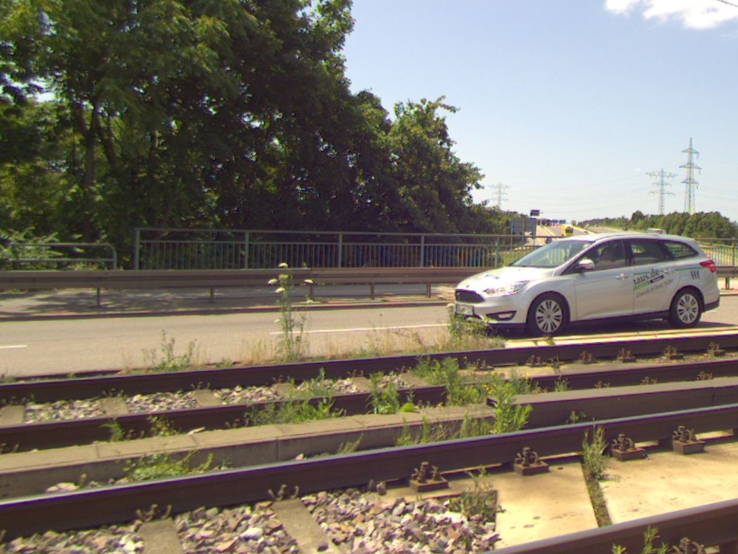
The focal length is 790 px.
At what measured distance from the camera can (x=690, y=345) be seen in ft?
30.4

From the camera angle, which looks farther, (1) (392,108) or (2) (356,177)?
(2) (356,177)

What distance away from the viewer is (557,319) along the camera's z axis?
11462mm

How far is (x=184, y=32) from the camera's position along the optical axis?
17903mm

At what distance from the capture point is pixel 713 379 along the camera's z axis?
6436 mm

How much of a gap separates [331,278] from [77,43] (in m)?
7.73

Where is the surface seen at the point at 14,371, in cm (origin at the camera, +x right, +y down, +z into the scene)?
(-357, 91, 892)

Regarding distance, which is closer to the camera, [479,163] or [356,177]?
[356,177]

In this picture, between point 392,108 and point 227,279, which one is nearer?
point 227,279

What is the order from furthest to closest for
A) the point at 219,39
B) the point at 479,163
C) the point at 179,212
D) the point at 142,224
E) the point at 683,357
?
the point at 479,163
the point at 179,212
the point at 142,224
the point at 219,39
the point at 683,357

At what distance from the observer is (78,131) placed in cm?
2608

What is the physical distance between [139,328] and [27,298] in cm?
438

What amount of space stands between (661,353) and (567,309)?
237 centimetres

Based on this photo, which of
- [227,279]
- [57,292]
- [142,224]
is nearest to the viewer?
[227,279]

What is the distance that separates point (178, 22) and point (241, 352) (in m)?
10.5

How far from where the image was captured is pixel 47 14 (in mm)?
16228

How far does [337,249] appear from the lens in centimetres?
2526

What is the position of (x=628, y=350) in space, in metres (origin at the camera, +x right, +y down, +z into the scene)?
(2.95, 0.82, 8.78)

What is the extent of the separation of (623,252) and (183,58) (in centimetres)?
1067

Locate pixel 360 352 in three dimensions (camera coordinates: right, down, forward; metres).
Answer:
(-0.07, 0.75, 8.57)

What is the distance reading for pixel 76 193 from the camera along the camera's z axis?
68.8ft

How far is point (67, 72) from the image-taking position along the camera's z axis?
2094 cm

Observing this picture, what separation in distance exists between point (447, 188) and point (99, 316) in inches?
519
